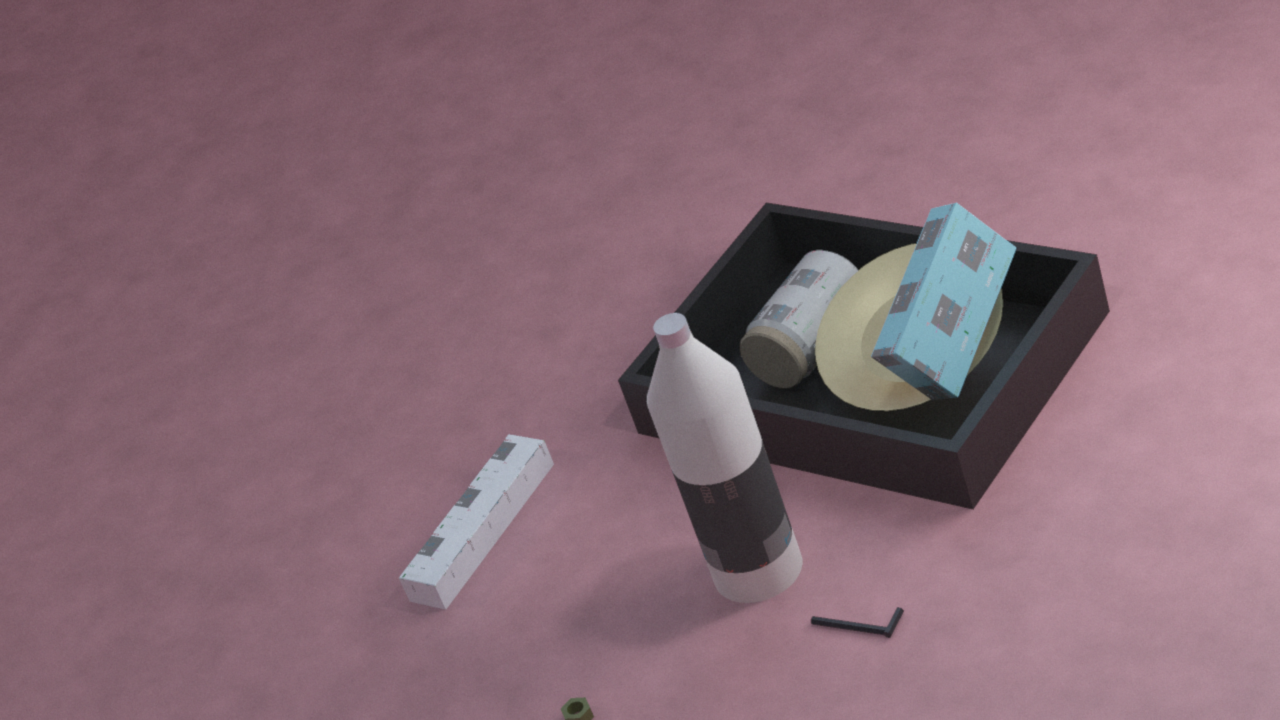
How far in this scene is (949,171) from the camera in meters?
2.92

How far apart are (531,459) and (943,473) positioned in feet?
1.48

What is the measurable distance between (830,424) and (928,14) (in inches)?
32.58

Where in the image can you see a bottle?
[721,467]

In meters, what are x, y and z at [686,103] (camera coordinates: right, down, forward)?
(0.057, -0.312, 3.183)

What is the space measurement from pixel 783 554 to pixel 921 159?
66.5cm

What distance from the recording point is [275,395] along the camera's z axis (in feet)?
9.71

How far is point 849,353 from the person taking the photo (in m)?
2.65

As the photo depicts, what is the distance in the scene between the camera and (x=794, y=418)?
2.55 m

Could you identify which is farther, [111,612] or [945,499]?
[111,612]

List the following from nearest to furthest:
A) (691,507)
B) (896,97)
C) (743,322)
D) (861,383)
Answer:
(691,507) → (861,383) → (743,322) → (896,97)

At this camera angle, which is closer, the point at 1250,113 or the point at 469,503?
the point at 469,503

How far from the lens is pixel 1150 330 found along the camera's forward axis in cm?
261.7

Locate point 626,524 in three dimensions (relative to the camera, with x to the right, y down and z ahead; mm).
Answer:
(-14, 165, 2618)

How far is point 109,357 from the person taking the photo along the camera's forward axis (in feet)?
10.23

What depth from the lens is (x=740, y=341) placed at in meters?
2.79

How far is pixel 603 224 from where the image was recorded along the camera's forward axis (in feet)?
9.96

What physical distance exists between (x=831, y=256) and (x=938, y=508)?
0.34 metres

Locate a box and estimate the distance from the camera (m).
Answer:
[944, 302], 2.525 m
